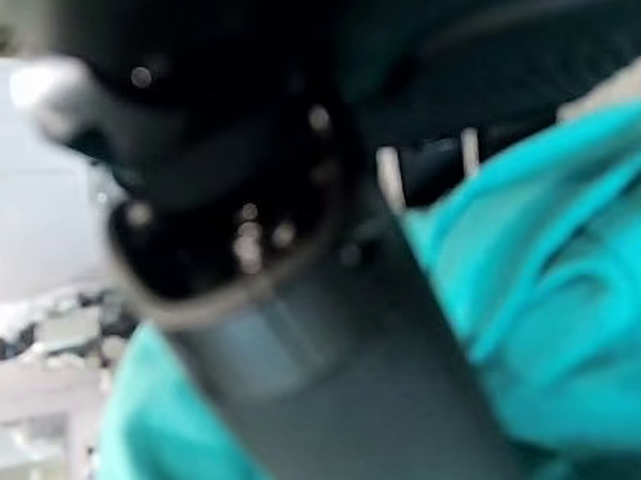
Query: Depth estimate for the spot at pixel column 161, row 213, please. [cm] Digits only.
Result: 8.4
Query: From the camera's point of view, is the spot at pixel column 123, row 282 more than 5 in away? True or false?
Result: False.
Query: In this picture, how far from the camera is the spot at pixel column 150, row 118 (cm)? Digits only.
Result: 7.5
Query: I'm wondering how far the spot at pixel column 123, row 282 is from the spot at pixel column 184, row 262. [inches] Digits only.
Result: 0.4
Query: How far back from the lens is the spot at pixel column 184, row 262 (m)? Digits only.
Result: 0.082
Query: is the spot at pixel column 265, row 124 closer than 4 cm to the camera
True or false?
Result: False.
